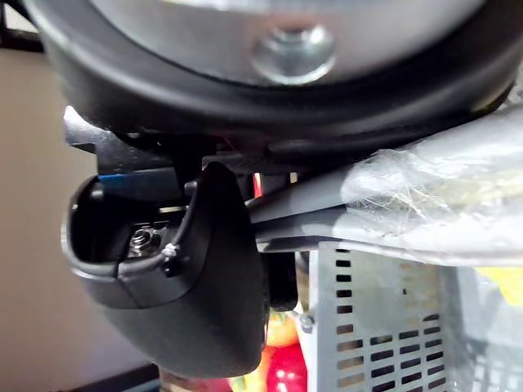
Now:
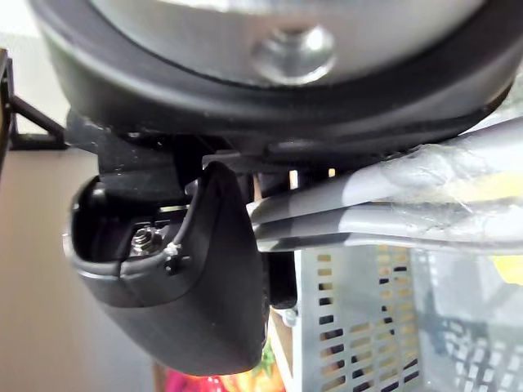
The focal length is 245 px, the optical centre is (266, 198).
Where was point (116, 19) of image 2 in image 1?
on the gripper
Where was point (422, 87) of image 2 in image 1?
on the gripper
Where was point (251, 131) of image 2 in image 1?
on the gripper
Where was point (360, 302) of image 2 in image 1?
[379, 276]
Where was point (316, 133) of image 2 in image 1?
on the gripper
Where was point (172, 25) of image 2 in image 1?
on the gripper
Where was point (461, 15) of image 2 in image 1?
on the gripper
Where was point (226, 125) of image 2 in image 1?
on the gripper
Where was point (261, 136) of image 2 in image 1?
on the gripper
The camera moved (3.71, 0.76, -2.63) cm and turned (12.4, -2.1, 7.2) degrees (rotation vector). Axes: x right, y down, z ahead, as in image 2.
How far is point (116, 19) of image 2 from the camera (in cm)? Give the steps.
Same point in image 1: it moves with the camera, so can't triangulate
Depth ≈ 3.9 cm
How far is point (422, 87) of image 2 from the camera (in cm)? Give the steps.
Same point in image 1: it moves with the camera, so can't triangulate
Depth ≈ 4.6 cm
